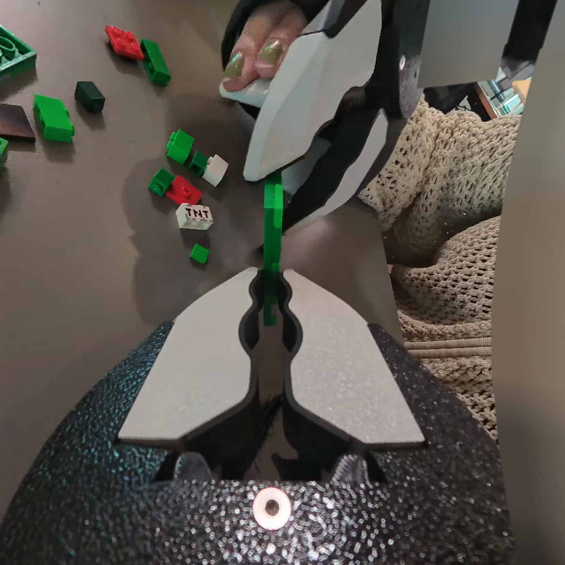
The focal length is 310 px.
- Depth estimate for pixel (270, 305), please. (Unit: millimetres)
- 136 mm.
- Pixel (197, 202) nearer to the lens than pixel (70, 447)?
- No.
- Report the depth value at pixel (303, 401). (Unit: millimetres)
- 71 mm.
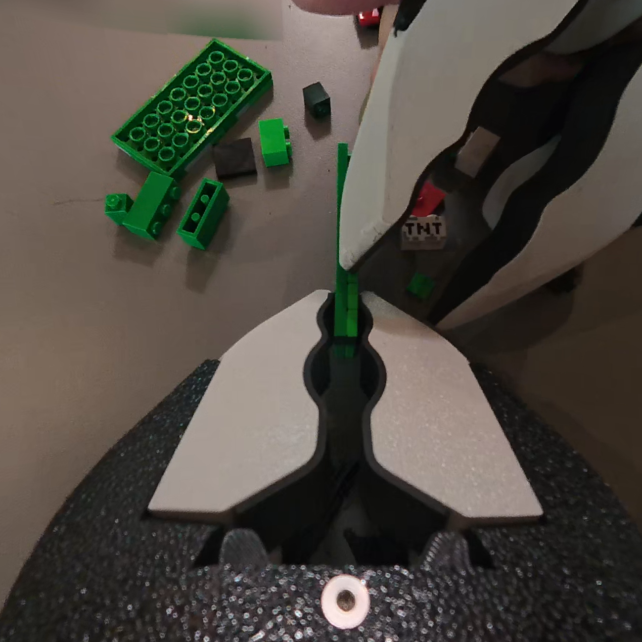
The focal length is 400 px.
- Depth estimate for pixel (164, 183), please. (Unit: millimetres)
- 157 mm.
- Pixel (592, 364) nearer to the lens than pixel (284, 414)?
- No.
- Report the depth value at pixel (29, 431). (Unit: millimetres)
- 143 mm.
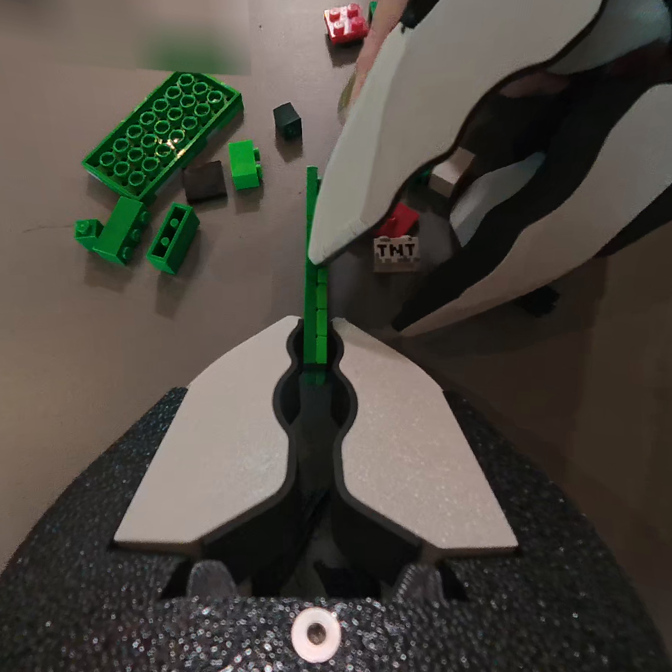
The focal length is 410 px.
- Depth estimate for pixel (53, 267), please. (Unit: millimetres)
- 154 mm.
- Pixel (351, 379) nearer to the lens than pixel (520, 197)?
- Yes.
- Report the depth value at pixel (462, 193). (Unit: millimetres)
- 164 mm.
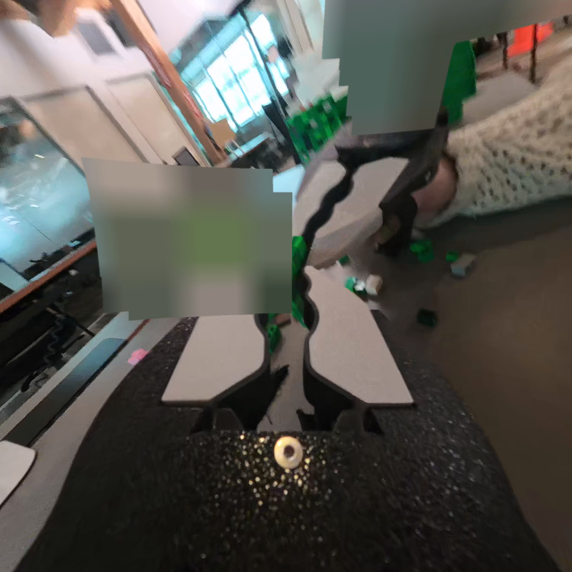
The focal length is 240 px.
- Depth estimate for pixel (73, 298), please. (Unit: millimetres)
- 3249 mm.
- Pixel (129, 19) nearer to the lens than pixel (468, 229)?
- No.
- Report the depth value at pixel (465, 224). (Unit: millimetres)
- 229 mm.
